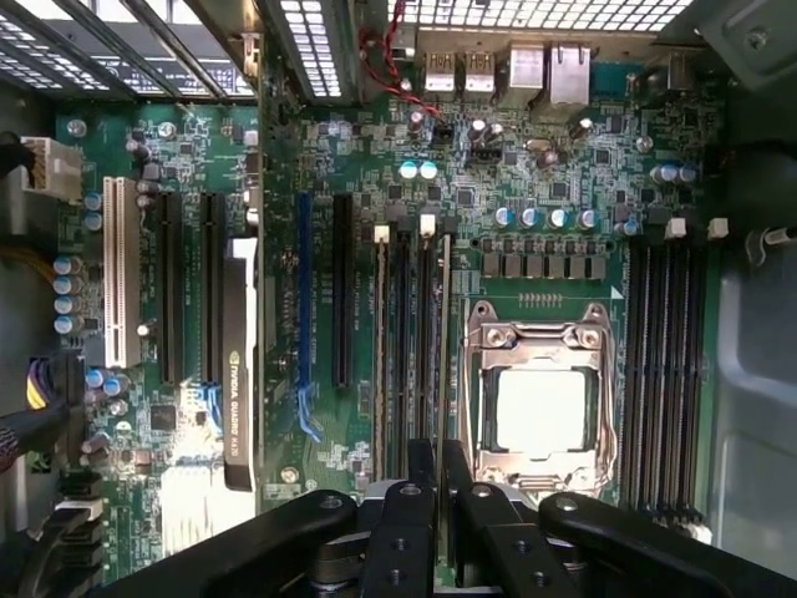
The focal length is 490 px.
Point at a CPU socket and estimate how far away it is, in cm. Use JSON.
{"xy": [538, 380], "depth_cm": 23.5}
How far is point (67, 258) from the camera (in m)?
0.22
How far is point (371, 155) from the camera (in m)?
0.23
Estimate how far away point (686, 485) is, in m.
0.24
